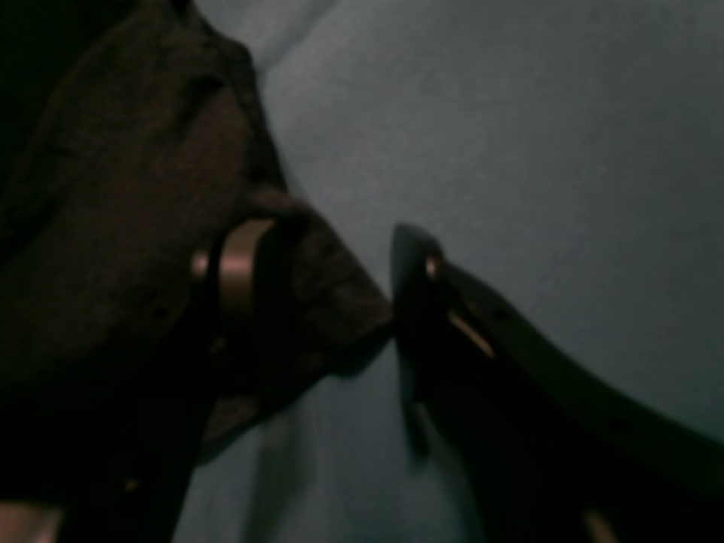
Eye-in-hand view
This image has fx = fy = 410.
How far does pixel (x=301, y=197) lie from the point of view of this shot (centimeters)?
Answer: ~13.8 centimeters
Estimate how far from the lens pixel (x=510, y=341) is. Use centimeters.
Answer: ~7.2 centimeters
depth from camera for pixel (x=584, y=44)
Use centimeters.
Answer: ~11.4 centimeters
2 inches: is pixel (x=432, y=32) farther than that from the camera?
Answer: Yes
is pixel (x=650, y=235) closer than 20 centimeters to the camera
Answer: Yes
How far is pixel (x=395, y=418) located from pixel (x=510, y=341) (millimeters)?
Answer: ~58 millimeters
